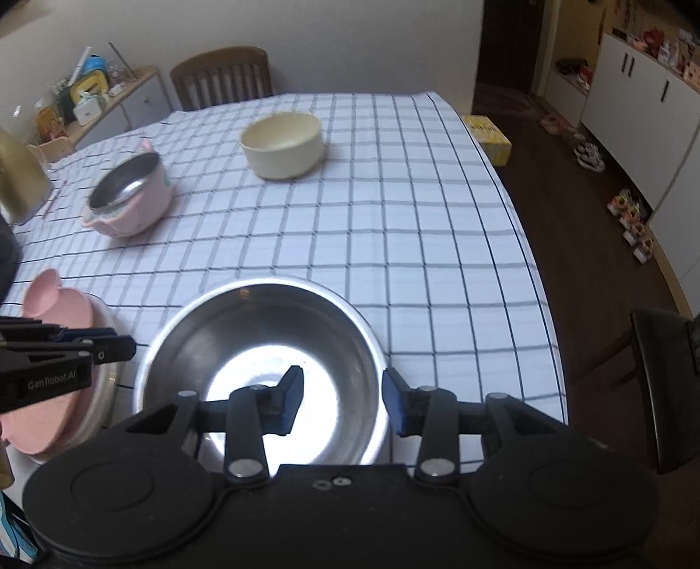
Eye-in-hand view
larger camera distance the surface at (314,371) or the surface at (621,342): the surface at (621,342)
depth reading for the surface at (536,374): 24.7 cm
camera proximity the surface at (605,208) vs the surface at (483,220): the surface at (483,220)
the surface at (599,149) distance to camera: 158.8 cm
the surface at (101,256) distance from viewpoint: 37.1 cm
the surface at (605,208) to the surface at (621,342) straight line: 124.5 cm
